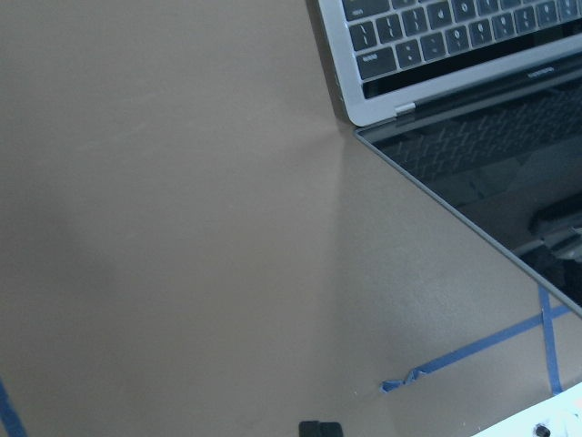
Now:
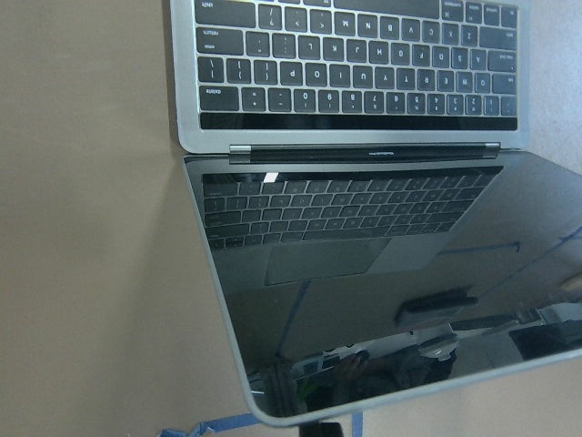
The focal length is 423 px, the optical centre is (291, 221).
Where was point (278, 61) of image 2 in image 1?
[425, 6]
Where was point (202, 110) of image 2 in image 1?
[363, 80]
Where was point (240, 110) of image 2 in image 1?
[398, 69]
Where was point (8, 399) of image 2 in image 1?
[255, 384]
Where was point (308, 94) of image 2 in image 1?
[459, 31]
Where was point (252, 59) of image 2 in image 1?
[399, 12]
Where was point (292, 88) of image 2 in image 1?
[443, 30]
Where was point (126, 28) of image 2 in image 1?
[274, 17]
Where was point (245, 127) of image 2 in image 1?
[405, 84]
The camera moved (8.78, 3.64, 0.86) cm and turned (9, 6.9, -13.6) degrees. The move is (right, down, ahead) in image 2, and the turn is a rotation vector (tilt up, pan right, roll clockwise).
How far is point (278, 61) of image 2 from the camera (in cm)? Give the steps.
Match in image 1: (425, 6)
Lens distortion: small
With the camera's turn undone = (425, 6) rotated by (-9, -6.9, 13.6) degrees = (400, 117)
Shift in x = 400 - 278 = 122 px
Pixels from centre = 400 - 291 = 109 px
Depth = (focal length × move right - pixels from centre × move ahead) / shift = (423 × 8.78 - 109 × 0.86) / 122 = (3713.94 - 93.74) / 122 = 3620.2 / 122 = 29.7 cm
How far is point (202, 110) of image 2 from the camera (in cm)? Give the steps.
Match in image 1: (363, 80)
Lens distortion: small
With the camera's turn undone = (363, 80) rotated by (-9, -6.9, 13.6) degrees = (332, 166)
Shift in x = 332 - 202 = 130 px
Pixels from centre = 332 - 291 = 41 px
Depth = (focal length × move right - pixels from centre × move ahead) / shift = (423 × 8.78 - 41 × 0.86) / 130 = (3713.94 - 35.26) / 130 = 3678.68 / 130 = 28.3 cm
